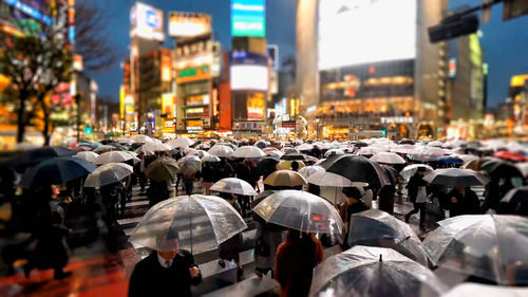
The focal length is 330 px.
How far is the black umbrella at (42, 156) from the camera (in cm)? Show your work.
Opposite edges: (14, 168), (71, 148)
Physical size ≈ 33.0 cm
Size in the image = √((71 - 14)² + (168 - 148)²) = 60 px
Depth = focal length · physical size / size in the image = 330 · 33.0 / 60 = 181.5 cm
